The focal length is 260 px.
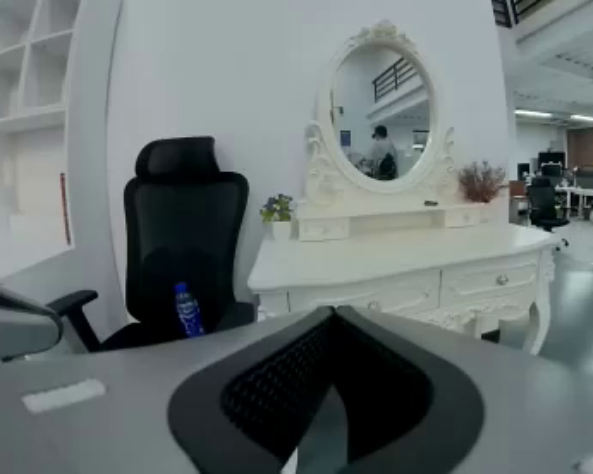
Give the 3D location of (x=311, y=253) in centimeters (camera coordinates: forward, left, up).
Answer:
(76.4, -4.4, -4.8)

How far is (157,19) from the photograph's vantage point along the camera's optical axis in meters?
0.855

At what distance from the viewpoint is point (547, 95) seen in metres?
2.459

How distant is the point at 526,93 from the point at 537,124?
993mm

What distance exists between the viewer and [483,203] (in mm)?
892

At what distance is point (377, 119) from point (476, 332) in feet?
2.852

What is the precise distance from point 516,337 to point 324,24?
6.257ft

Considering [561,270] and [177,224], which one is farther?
[561,270]

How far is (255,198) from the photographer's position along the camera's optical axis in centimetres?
104.2

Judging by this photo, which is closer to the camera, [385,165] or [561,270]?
[385,165]

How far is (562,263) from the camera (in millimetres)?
2019

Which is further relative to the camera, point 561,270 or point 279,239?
point 561,270

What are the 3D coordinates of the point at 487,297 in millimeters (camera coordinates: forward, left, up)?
(652, -550, -205)

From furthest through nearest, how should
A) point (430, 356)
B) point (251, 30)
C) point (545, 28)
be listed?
point (545, 28) > point (251, 30) > point (430, 356)

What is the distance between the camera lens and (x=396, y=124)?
960 mm

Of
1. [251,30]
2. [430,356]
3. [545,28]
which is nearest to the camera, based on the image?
[430,356]

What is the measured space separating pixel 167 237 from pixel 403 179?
0.927m

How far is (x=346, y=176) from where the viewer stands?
3.058 ft

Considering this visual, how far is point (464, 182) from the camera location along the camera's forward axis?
3.066 ft

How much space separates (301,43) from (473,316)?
1.172m

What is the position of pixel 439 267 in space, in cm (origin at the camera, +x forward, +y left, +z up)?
(62.2, -36.6, -9.0)

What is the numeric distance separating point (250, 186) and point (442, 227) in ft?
2.546

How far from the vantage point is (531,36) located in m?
1.558
